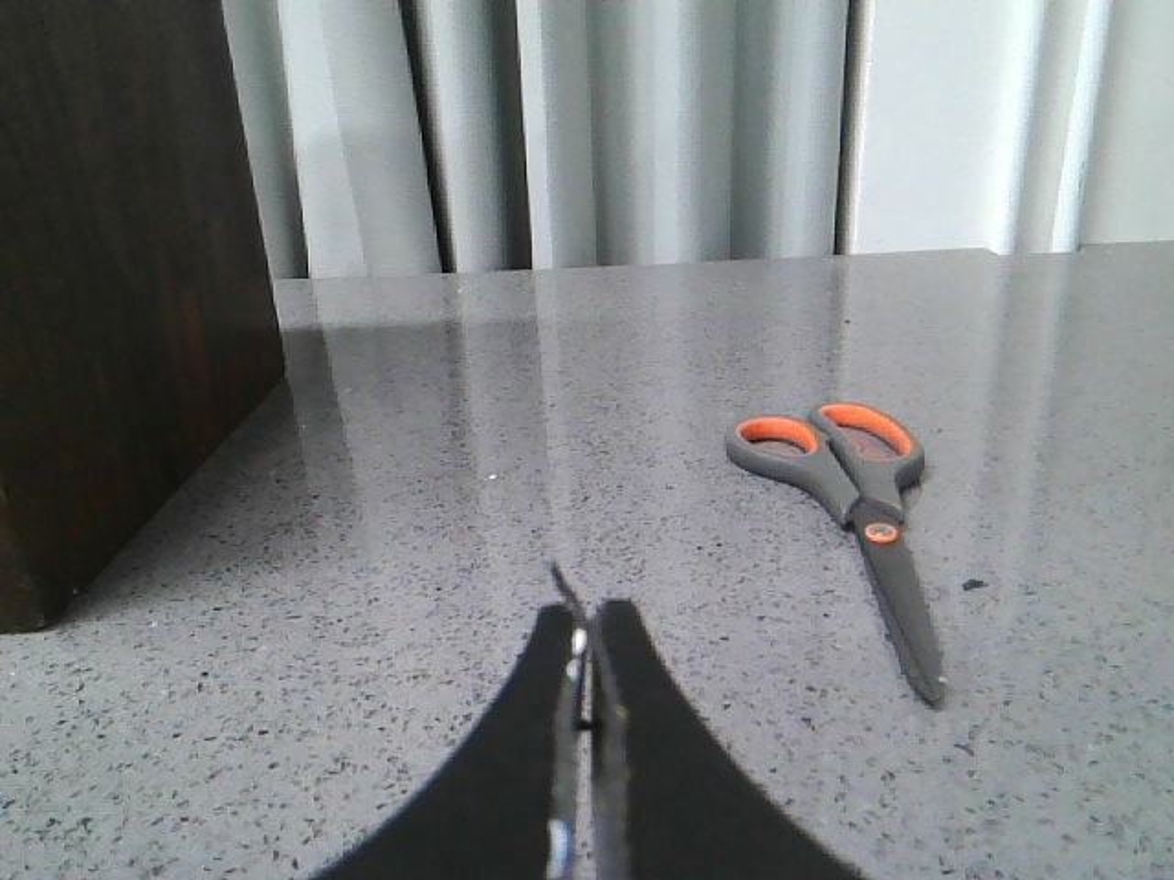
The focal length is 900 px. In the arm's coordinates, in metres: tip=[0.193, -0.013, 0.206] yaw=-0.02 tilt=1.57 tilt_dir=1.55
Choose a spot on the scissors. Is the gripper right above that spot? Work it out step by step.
Scissors: pixel (879, 532)
Where the gripper would land: below the picture
Offset right in the picture: about 0.091 m
Offset up in the picture: about 0.179 m
Picture right, in the arm's axes = (cos(yaw), sin(yaw)) = (cos(-0.02), sin(-0.02)) = (1.000, -0.020)
Picture up, in the arm's axes = (-sin(yaw), cos(yaw)) = (0.020, 1.000)
Move = offset right * picture right + offset up * picture up = 0.091 * (1.000, -0.020) + 0.179 * (0.020, 1.000) = (0.095, 0.177) m
Goal = tip + move = (0.193, -0.013) + (0.095, 0.177) = (0.288, 0.164) m
Length of the move = sqrt(0.095^2 + 0.177^2) = 0.201 m
Lined up (within 0.02 m)? 0.201 >= 0.02, so no
